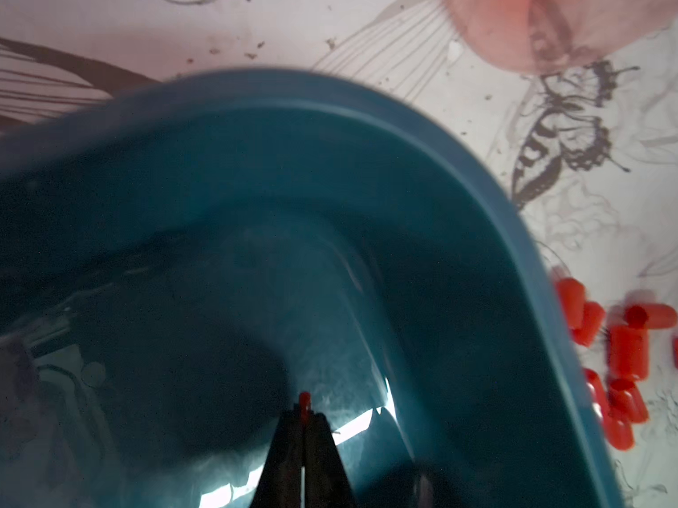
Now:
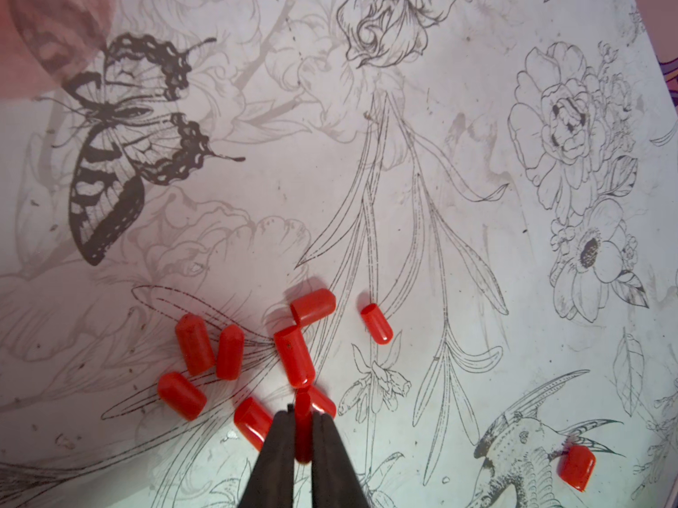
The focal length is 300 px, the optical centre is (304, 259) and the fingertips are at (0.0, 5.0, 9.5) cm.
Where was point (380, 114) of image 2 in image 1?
out of view
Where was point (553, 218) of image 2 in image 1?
out of view
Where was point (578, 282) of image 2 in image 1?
out of view
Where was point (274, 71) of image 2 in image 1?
[670, 107]
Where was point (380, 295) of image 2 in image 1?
out of view
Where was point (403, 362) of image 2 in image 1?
out of view
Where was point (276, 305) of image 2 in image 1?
[616, 302]
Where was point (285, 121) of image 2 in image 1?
[666, 151]
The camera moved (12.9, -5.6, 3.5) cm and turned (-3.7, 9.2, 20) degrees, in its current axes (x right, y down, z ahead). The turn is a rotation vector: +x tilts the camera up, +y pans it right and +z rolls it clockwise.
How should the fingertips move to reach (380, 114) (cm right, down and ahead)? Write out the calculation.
Same point in image 1: out of view, so can't triangulate
Estimated depth ≈ 14.5 cm
Right of the camera ≈ 3.7 cm
Down from the camera ≈ -6.5 cm
Offset = (right, down, depth) − fingertips = (3.7, -6.5, 14.5) − (0.0, 5.0, 9.5) = (3.7, -11.5, 5.0) cm
Is that point where the fingertips would close? no
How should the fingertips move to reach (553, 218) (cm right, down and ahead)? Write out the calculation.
Same point in image 1: out of view, so can't triangulate
Estimated depth ≈ 19.0 cm
Right of the camera ≈ 15.9 cm
Down from the camera ≈ -2.4 cm
Offset = (right, down, depth) − fingertips = (15.9, -2.4, 19.0) − (0.0, 5.0, 9.5) = (15.9, -7.4, 9.5) cm
Is that point where the fingertips would close? no
